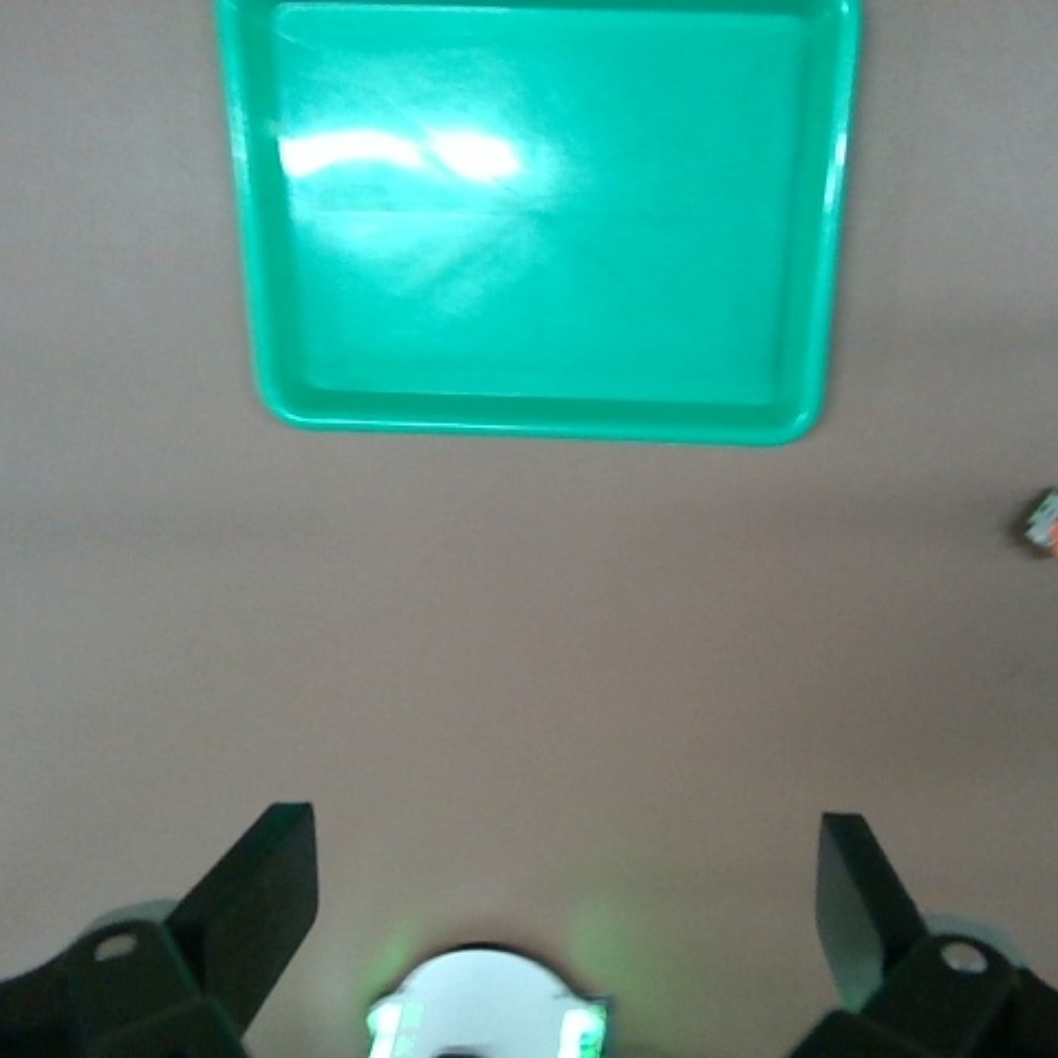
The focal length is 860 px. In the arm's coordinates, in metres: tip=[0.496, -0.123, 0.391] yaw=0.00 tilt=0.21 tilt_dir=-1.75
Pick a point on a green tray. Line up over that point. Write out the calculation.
Green tray: at (549, 219)
Where the gripper would land: (627, 458)
Error right in the image: about -0.043 m
Error up in the image: about 0.143 m
Image right, in the arm's axes = (cos(yaw), sin(yaw)) = (cos(0.00), sin(0.00)) = (1.000, 0.000)
Image up, in the arm's axes = (-sin(yaw), cos(yaw)) = (0.000, 1.000)
Move = error right * image right + error up * image up = -0.043 * (1.000, 0.000) + 0.143 * (0.000, 1.000) = (-0.043, 0.143) m
New position = tip + move = (0.496, -0.123) + (-0.043, 0.143) = (0.453, 0.020) m
Length of the move = sqrt((-0.043)^2 + 0.143^2) = 0.149 m
Lined up before the move (within 0.02 m)? 0.149 >= 0.02, so no
